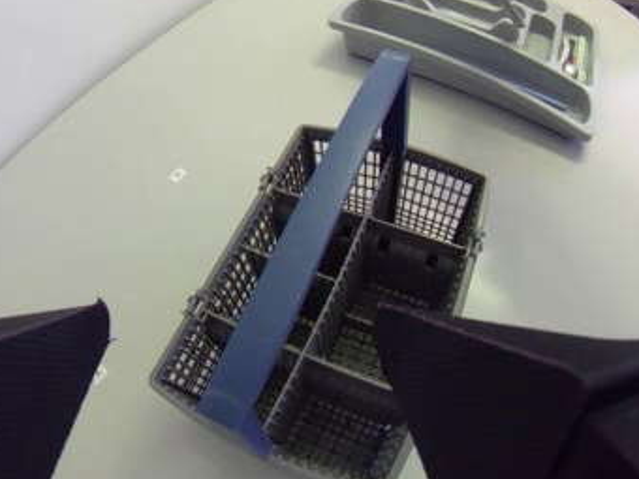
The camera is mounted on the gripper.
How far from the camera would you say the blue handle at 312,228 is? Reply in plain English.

About 15.7 cm.

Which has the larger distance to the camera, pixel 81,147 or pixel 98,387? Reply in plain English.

Pixel 81,147 sits farther back.

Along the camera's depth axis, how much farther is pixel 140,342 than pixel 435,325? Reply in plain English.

Depth difference is 27.3 cm.

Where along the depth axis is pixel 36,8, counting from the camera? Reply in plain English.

It's roughly 42.4 cm from the lens.

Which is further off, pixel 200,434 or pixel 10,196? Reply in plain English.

Pixel 10,196 is farther.

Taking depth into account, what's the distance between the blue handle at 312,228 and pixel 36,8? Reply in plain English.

Close to 55.6 cm.

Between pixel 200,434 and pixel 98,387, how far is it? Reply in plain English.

roughly 10.8 cm

